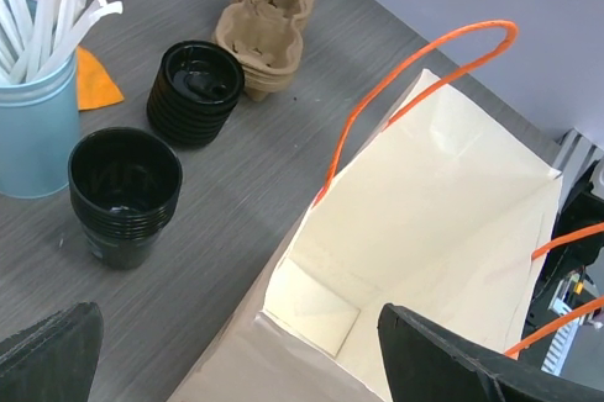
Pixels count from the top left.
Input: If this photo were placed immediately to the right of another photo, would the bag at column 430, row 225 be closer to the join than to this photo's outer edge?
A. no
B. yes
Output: A.
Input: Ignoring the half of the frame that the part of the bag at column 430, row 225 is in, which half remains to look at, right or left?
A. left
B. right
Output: A.
